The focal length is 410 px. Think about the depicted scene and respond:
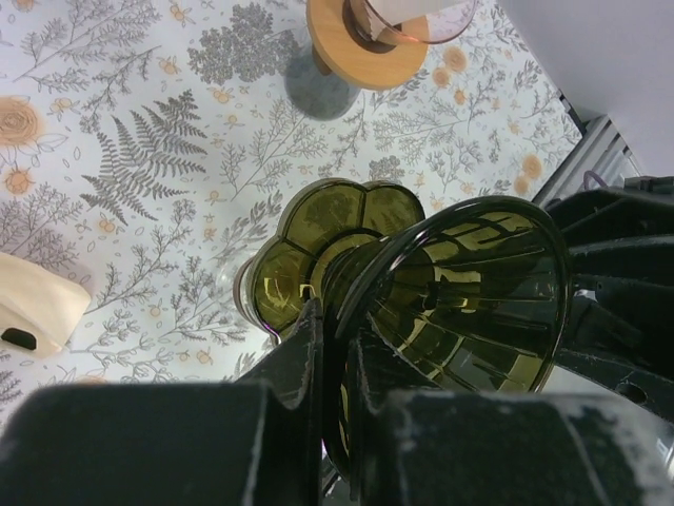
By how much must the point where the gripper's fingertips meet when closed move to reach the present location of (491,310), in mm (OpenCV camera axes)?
(69, 6, 39)

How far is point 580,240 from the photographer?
181 mm

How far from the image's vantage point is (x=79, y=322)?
38.7 centimetres

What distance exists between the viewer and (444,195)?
1.859 feet

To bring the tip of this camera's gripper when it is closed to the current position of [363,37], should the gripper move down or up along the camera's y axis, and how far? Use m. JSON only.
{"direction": "up", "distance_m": 0.213}

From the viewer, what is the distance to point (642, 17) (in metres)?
0.58

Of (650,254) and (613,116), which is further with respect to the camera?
(613,116)

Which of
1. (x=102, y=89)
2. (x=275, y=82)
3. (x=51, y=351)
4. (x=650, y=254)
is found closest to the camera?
(x=650, y=254)

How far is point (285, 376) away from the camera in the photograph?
0.08m

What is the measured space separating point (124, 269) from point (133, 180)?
3.51 inches

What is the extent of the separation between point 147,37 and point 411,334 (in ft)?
1.37

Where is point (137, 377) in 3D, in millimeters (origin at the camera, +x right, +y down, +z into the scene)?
(-203, 122, 404)

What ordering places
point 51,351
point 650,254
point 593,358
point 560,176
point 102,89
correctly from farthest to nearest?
point 560,176, point 102,89, point 51,351, point 593,358, point 650,254

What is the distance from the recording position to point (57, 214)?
385 millimetres

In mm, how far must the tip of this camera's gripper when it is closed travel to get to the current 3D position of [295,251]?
51

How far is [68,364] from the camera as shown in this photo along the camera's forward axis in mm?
382

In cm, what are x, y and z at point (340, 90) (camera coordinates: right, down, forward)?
(-0.3, -20.3, 51.1)

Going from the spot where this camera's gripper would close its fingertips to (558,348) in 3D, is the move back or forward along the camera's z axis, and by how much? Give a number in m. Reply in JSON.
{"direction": "forward", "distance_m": 0.019}

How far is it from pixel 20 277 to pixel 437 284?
0.35 m

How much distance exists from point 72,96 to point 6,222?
13.4cm

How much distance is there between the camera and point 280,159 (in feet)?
1.56

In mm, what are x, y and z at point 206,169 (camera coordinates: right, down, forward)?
(-147, -91, 442)

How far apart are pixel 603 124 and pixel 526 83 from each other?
0.609 feet

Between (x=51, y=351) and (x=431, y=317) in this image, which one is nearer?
(x=431, y=317)

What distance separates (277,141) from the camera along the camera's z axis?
0.47 meters

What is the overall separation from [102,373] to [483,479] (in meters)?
0.45
